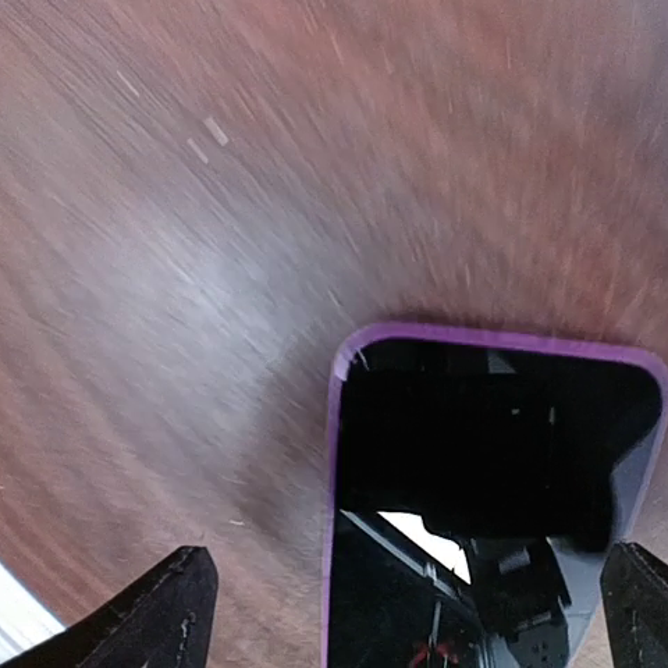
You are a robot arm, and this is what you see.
Prompt: would 30 millimeters of forward travel leave the gripper short of the purple phone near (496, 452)
Answer in JSON.
Response: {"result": false}

Prompt: Which way, up or down in its own camera frame, should the end effector shift to point directly at the purple phone? Answer in JSON.
Response: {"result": "up"}

Prompt: lateral offset of the purple phone from the end effector's fingertips. Use mm. Answer in JSON. Count right as positive.
Response: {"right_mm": 19}

